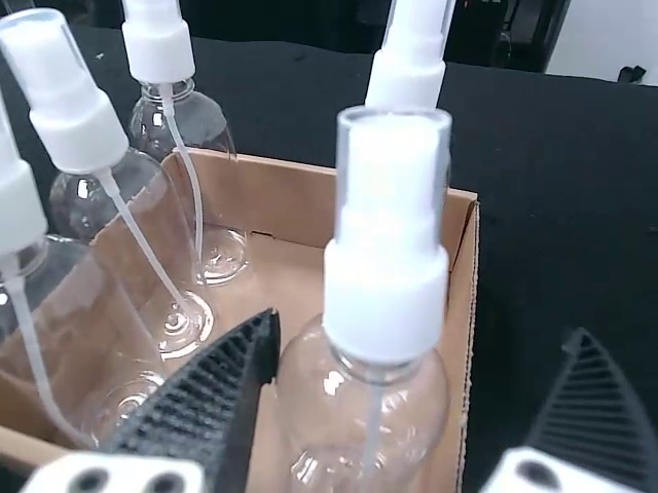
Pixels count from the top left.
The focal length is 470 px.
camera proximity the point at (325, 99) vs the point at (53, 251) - The point at (53, 251)
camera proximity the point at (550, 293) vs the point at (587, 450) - The point at (587, 450)
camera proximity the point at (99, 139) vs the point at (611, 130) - The point at (99, 139)
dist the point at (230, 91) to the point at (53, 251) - 26.2 centimeters
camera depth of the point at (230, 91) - 35.2 centimeters
